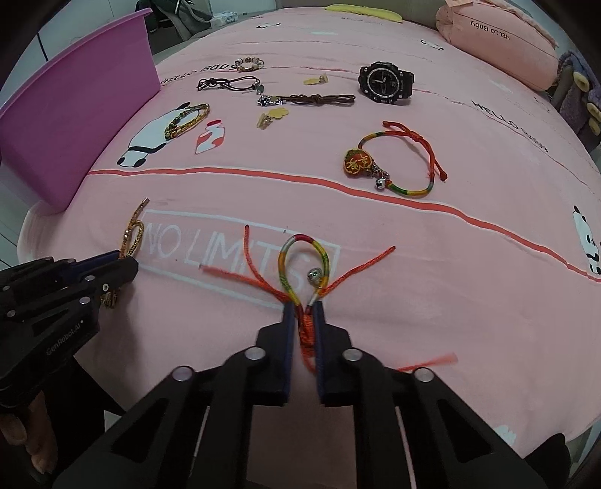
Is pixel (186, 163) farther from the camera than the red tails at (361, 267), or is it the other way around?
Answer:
pixel (186, 163)
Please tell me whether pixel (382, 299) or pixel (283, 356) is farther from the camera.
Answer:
pixel (382, 299)
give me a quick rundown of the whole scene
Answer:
Several bracelets, a watch and a few small yellow pieces are spread out on a printed pink cloth. Black gripper jaws are at a multicoloured bracelet in front, and another black gripper is at the left by a gold-coloured chain-like piece. A bin stands on the left, and a pink cushion-like item is at the back right.
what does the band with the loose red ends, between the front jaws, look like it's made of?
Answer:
It looks like braided or wrapped cord.
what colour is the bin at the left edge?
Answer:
The bin is a pinkish purple.
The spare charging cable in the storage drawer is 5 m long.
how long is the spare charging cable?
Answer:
5 m
